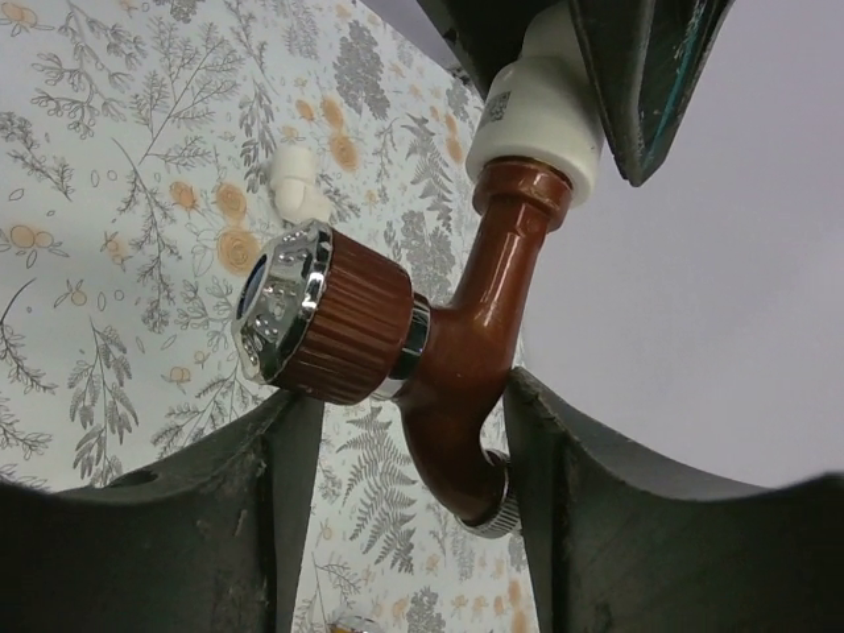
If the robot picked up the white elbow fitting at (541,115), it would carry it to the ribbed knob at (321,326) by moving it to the left in the frame.
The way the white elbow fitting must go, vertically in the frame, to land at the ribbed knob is down.
